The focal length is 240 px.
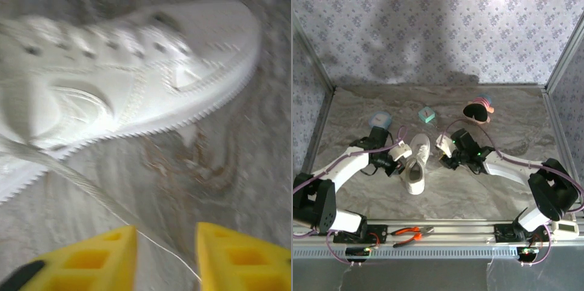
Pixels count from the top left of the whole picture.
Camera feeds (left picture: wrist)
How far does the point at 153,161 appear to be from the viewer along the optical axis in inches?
7.27

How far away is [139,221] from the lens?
172 mm

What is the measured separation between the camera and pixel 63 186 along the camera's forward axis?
182mm

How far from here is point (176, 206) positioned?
0.174m

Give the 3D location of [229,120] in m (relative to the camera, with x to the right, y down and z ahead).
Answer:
(0.070, -0.021, 0.192)

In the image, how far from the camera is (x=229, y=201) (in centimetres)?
17.3

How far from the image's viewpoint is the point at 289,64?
0.207 m

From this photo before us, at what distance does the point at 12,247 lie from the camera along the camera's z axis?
0.560 ft

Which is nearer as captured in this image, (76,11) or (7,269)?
(7,269)

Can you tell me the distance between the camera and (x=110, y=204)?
6.94 inches

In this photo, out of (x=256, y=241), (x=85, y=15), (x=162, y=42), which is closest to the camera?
(x=256, y=241)

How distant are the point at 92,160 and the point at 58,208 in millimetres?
42

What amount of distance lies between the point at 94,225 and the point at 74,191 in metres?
0.029

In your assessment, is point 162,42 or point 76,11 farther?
point 76,11

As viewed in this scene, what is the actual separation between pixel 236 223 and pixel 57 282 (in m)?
0.141

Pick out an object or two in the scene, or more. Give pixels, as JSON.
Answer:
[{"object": "sneaker", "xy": [122, 91]}]

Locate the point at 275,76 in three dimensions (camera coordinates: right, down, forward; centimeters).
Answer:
(11.7, -6.2, 20.3)

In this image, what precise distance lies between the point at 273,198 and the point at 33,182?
0.181 m
